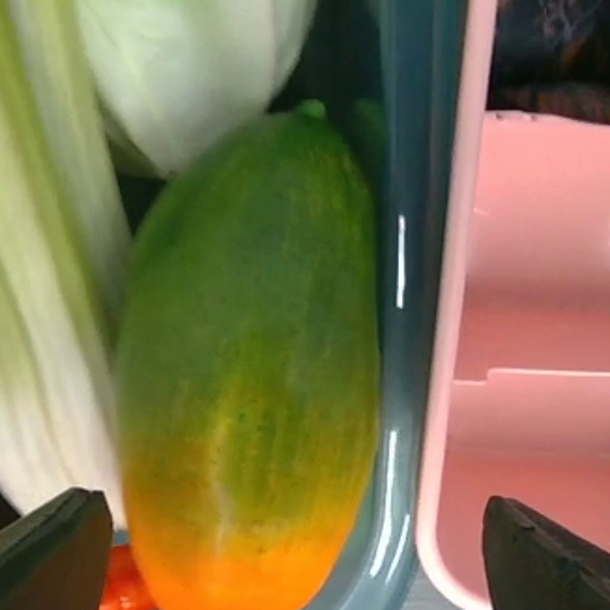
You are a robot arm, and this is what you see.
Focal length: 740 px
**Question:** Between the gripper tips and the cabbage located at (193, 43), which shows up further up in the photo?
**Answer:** the cabbage located at (193, 43)

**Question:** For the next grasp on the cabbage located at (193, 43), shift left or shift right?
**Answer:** left

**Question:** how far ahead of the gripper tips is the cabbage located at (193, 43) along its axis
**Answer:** 7.6 cm

